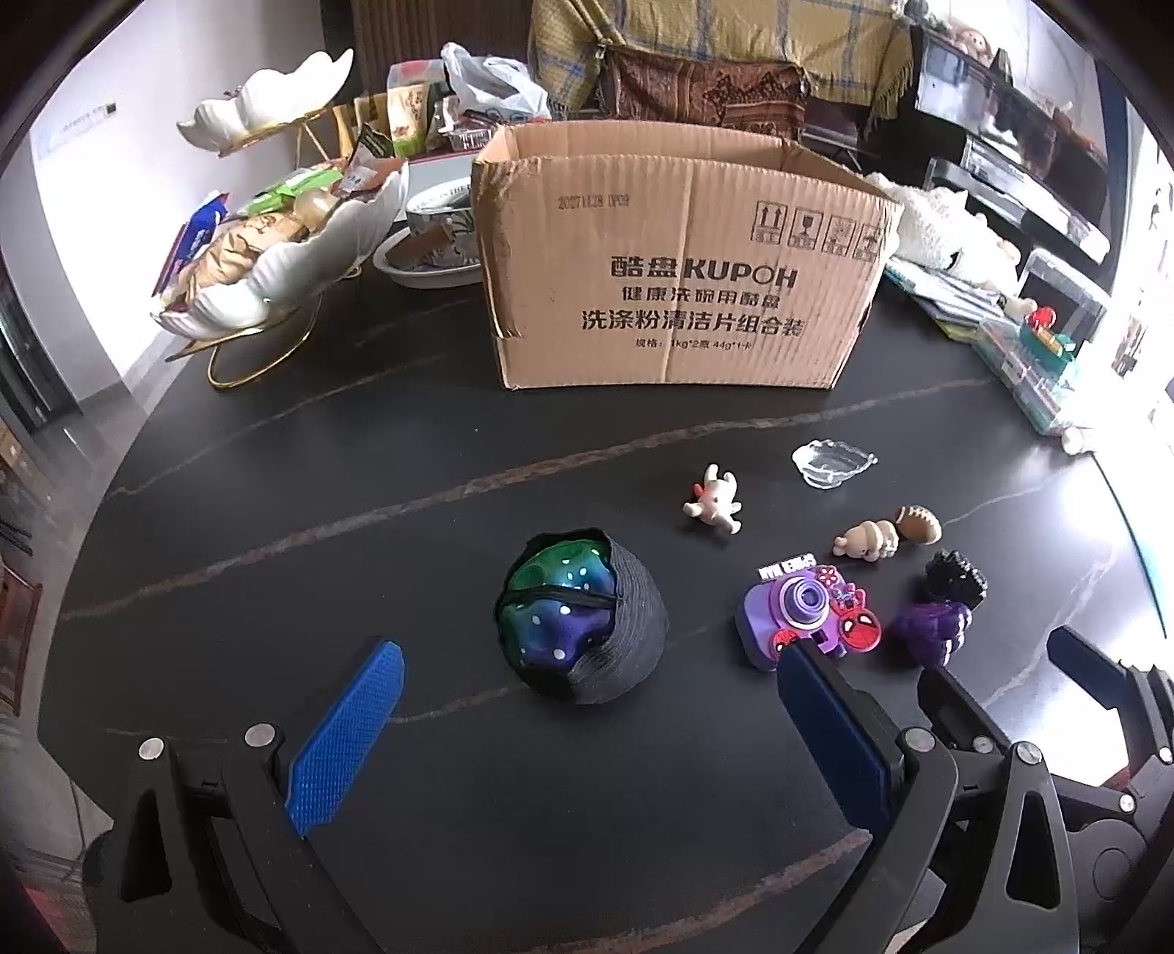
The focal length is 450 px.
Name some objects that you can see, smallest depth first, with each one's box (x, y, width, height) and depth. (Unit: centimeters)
- purple toy figure: [886, 602, 86, 67], 16.1 cm
- purple toy camera: [735, 554, 147, 117], 17.6 cm
- black spiky toy: [923, 550, 65, 61], 18.2 cm
- beige toy figurine: [833, 520, 66, 42], 20.2 cm
- cardboard box: [473, 121, 429, 267], 20.5 cm
- brown toy football: [894, 506, 48, 39], 20.8 cm
- white toy figurine: [683, 464, 59, 70], 21.7 cm
- clear plastic dish: [792, 440, 86, 49], 23.7 cm

